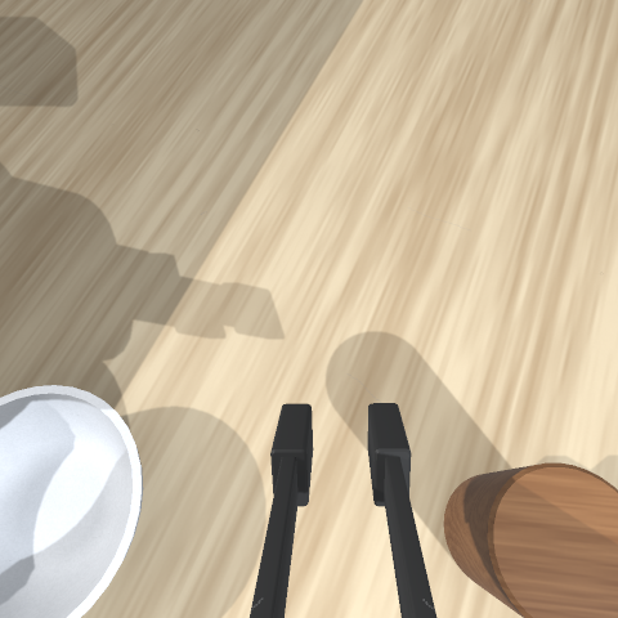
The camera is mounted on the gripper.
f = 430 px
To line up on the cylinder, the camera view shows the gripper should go down.
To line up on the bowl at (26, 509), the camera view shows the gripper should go down.
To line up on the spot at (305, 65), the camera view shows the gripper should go up.
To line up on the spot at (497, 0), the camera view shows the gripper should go up.
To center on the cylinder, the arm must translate right.
